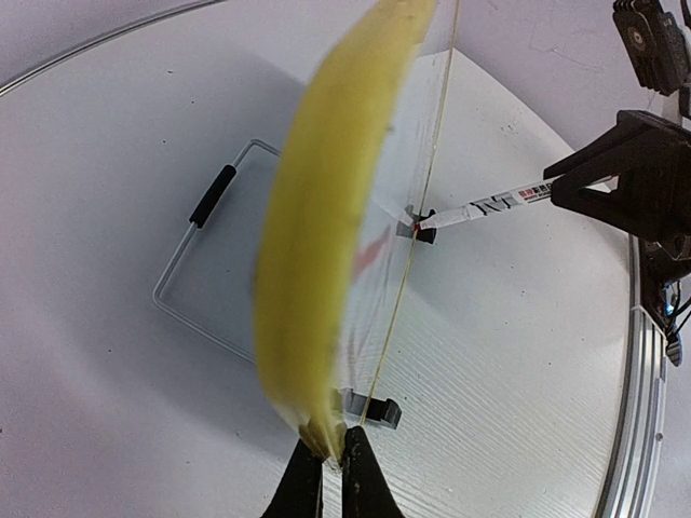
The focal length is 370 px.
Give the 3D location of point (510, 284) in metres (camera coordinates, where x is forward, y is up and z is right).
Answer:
(0.322, -0.030, 0.165)

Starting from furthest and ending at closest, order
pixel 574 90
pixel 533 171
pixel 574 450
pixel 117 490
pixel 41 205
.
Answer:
pixel 574 90, pixel 533 171, pixel 574 450, pixel 41 205, pixel 117 490

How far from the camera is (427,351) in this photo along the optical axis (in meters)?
0.258

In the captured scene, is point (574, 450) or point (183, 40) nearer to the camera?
point (574, 450)

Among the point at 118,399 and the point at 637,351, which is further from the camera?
the point at 637,351

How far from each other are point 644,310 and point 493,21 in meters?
0.531

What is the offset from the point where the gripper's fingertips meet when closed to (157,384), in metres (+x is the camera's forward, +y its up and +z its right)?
(0.094, -0.025, -0.105)

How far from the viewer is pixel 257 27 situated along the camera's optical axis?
0.392 metres

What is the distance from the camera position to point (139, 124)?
0.877 feet

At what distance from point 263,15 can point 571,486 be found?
635mm

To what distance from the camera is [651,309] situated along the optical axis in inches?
15.41

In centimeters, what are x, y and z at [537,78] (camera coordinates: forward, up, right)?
(54.1, 31.2, 36.0)

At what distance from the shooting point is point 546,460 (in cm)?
24.5

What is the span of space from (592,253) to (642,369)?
0.561 feet

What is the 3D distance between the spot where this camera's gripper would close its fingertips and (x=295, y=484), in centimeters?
3.0

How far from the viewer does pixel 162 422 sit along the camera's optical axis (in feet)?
0.586

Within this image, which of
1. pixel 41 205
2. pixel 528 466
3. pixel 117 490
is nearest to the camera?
pixel 117 490

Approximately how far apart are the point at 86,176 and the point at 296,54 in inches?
10.69

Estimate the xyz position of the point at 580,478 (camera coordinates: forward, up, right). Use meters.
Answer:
(0.246, -0.212, 0.229)

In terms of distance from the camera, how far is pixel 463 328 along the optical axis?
0.917 feet

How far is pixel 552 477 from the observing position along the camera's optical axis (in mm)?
239

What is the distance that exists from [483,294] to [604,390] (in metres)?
0.198

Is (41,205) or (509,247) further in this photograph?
(509,247)

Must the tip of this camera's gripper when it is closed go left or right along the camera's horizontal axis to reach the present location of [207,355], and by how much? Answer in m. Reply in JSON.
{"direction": "left", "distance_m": 0.078}

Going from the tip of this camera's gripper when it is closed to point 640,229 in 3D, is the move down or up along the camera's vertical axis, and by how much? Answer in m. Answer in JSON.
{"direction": "up", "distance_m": 0.065}

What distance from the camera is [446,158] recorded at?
1.242 ft

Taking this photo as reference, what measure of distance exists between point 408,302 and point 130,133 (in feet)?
0.864
